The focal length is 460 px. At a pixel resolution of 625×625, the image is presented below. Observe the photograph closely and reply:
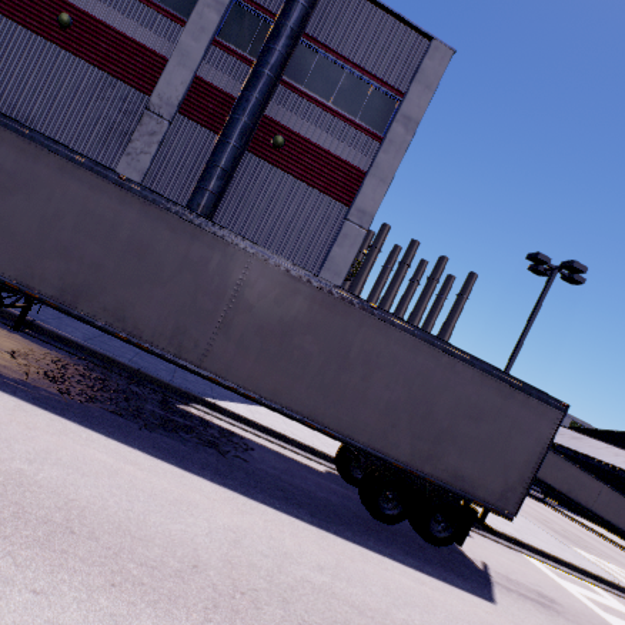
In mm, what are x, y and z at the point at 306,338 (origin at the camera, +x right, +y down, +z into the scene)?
(-163, 554, 9251)

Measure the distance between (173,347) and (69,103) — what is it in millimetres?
11467

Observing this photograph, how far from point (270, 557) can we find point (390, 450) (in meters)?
4.61

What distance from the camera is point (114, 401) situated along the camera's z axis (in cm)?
862

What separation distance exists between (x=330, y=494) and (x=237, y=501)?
3522 mm

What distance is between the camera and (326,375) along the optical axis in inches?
368

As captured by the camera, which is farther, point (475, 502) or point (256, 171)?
point (256, 171)

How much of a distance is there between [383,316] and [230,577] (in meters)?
6.08

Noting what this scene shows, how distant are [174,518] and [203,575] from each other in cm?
103

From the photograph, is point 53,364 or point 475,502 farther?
point 475,502

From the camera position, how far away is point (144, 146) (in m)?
15.5

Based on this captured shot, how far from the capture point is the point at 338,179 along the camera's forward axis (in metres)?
17.5

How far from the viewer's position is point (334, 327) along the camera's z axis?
369 inches

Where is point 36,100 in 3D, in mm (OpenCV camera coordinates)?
(-9286, -7086, 14798)

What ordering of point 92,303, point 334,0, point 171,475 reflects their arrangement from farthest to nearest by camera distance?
point 334,0 > point 92,303 > point 171,475

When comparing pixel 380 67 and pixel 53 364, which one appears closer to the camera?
pixel 53 364

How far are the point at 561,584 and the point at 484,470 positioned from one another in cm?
520

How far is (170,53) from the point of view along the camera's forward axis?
15871 mm

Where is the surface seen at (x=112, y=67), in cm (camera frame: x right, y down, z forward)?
(-689, -833, 1539)

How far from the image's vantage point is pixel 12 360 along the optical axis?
26.1 feet

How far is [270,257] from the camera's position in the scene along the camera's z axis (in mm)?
9077

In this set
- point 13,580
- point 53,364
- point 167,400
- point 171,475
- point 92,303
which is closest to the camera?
point 13,580

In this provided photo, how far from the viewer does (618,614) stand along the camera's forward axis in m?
12.2
